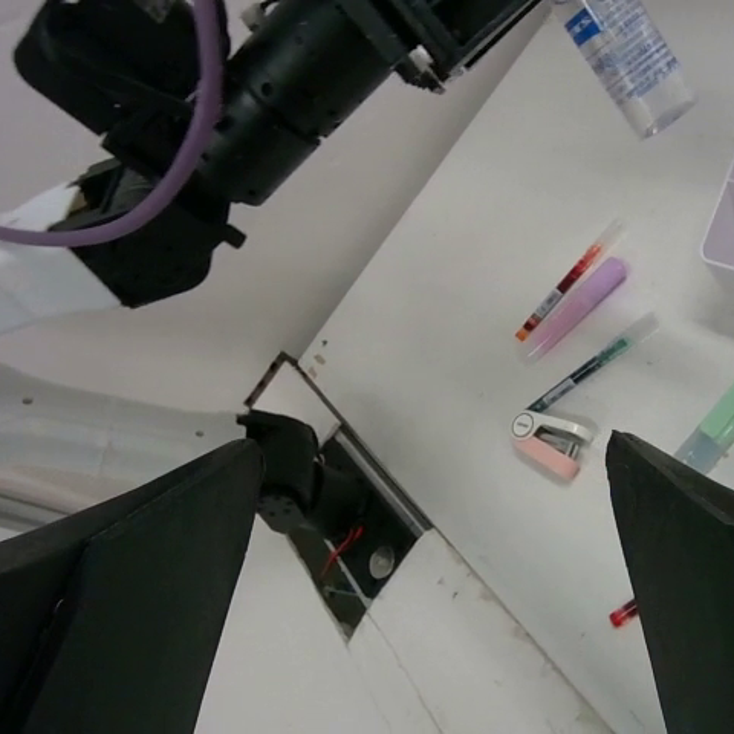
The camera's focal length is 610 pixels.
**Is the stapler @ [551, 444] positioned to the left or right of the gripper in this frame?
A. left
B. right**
B.

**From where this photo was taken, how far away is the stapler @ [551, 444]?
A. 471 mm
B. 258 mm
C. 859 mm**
A.

